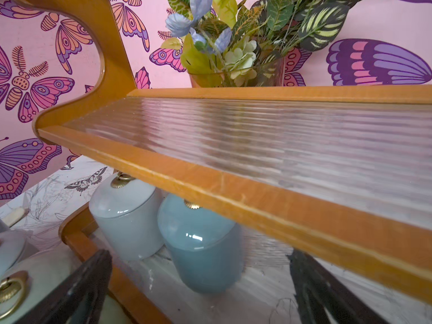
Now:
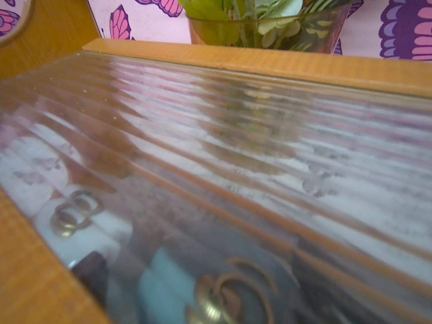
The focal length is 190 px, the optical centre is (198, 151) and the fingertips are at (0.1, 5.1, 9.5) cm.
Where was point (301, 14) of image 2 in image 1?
[255, 66]
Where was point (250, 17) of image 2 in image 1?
[224, 70]
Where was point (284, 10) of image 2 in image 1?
[244, 65]
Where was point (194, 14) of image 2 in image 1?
[192, 71]
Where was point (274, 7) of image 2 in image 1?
[238, 64]
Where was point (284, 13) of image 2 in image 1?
[244, 66]
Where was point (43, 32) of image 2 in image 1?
[108, 87]
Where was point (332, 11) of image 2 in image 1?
[274, 62]
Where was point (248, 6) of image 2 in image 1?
[222, 65]
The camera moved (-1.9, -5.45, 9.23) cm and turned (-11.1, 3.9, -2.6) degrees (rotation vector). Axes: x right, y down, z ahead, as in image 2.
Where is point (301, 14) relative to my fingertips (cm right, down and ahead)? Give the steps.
In image 1: (255, 66)
Lens distortion: small
With the camera's turn undone = (255, 66) rotated by (11.1, -3.9, 2.6) degrees = (252, 22)
Shift in x = 252 - 301 = -49 px
Pixels from centre = 252 - 198 = 54 px
Depth = (focal length · move right - pixels from centre · move ahead) / shift = (190 · (-1.9) - 54 · 9.23) / (-49) = (-361 - 498.42) / (-49) = -859.42 / (-49) = 17.5 cm
Right of the camera ≈ 9.5 cm
Down from the camera ≈ -11.8 cm
From the fingertips = (right, down, depth) - fingertips = (9.5, -11.8, 17.5) - (0.1, 5.1, 9.5) = (9.4, -16.9, 8.0) cm
Between the fingers? no
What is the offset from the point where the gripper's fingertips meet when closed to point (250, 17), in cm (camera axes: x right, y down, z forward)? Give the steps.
In image 1: (224, 70)
Lens distortion: small
With the camera's turn undone = (224, 70) rotated by (11.1, -3.9, 2.6) degrees = (218, 24)
Shift in x = 218 - 250 = -32 px
Pixels from centre = 218 - 198 = 20 px
Depth = (focal length · move right - pixels from centre · move ahead) / shift = (190 · (-1.9) - 20 · 9.23) / (-32) = (-361 - 184.6) / (-32) = -545.6 / (-32) = 17.1 cm
Right of the camera ≈ 4.7 cm
Down from the camera ≈ -11.3 cm
From the fingertips = (right, down, depth) - fingertips = (4.7, -11.3, 17.1) - (0.1, 5.1, 9.5) = (4.6, -16.4, 7.6) cm
Between the fingers? no
